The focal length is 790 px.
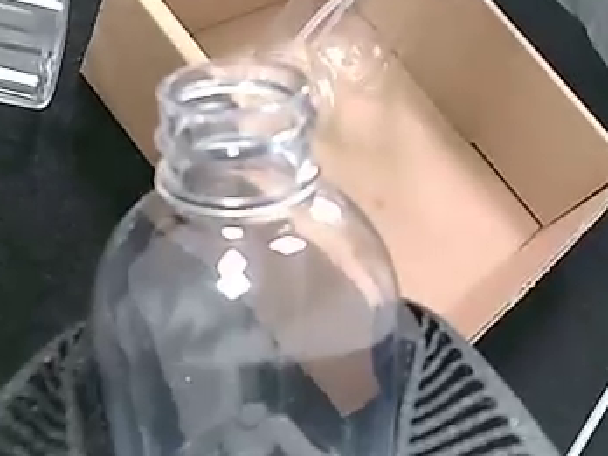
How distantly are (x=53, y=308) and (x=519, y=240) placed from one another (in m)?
0.20

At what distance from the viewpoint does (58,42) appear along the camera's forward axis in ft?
0.79

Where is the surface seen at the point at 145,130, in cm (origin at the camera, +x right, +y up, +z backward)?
(-5.4, 3.3, -26.8)

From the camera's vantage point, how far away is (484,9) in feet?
1.04

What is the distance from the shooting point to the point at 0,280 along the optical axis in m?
0.23

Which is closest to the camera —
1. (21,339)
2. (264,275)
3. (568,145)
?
(264,275)

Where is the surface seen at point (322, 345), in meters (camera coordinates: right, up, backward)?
(0.002, -0.015, -0.103)

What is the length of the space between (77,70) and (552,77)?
7.22 inches

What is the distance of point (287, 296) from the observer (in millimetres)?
101

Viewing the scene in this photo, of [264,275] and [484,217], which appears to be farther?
[484,217]

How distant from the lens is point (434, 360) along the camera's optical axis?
11.1cm

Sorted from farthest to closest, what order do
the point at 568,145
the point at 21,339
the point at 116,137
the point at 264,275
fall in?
the point at 568,145, the point at 116,137, the point at 21,339, the point at 264,275

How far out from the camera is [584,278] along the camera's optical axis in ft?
1.14

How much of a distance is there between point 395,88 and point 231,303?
266 mm

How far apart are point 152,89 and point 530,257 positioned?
0.506ft

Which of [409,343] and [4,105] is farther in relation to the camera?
[4,105]

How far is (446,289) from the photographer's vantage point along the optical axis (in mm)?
313

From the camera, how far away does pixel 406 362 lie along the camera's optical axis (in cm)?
11.1

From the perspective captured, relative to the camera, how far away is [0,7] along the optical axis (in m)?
0.24

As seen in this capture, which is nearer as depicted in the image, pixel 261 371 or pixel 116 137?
pixel 261 371

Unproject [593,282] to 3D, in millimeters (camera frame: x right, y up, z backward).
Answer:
(124, -23, -350)
